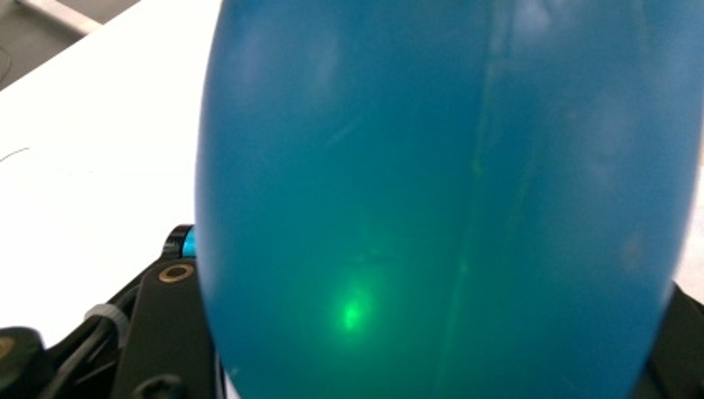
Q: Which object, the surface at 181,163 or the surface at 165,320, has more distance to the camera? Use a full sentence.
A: For the surface at 181,163 versus the surface at 165,320, the deeper object is the surface at 181,163.
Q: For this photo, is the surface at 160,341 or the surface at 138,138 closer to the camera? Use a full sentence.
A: Of the surface at 160,341 and the surface at 138,138, the lower depth value goes to the surface at 160,341.
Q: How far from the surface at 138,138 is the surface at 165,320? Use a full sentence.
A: The distance separating the surface at 165,320 and the surface at 138,138 is roughly 20cm.
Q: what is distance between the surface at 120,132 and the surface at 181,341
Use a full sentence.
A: The 3D distance between the surface at 120,132 and the surface at 181,341 comes to 22cm.
